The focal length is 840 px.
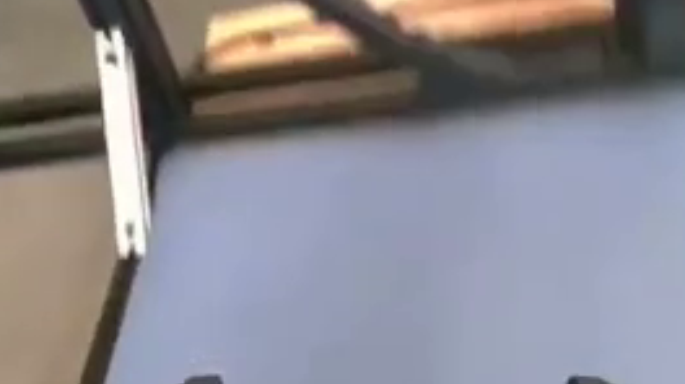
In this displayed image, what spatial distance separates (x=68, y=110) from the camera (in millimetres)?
701

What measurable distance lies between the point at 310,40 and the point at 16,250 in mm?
1496

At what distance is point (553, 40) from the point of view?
63.4 cm

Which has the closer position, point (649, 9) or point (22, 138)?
point (649, 9)

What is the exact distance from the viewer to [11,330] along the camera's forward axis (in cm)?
177.7

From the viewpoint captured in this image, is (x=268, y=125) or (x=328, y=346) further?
(x=268, y=125)

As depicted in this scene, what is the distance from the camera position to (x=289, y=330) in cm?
50.0

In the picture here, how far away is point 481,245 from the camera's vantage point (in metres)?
0.519

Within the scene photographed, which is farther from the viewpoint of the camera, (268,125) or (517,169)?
(268,125)

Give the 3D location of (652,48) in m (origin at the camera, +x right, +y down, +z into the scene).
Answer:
(0.210, -0.096, 0.589)

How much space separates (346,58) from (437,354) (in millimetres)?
283

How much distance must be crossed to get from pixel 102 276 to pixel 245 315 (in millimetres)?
125

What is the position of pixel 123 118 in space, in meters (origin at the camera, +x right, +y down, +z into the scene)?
(-0.153, -0.050, 0.591)

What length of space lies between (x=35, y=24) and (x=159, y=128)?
2285 millimetres

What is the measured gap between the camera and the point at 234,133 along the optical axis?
65.3 cm

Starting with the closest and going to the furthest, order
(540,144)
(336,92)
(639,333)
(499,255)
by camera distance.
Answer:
(639,333) → (499,255) → (540,144) → (336,92)

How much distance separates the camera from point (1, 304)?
184.7cm

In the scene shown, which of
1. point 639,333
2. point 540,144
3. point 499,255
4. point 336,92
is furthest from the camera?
point 336,92

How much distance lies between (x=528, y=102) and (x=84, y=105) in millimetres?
353

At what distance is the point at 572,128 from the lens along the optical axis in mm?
581

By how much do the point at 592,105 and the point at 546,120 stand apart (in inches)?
1.36

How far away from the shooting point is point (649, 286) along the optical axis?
46.9cm

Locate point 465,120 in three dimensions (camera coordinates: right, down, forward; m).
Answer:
(0.087, -0.049, 0.611)
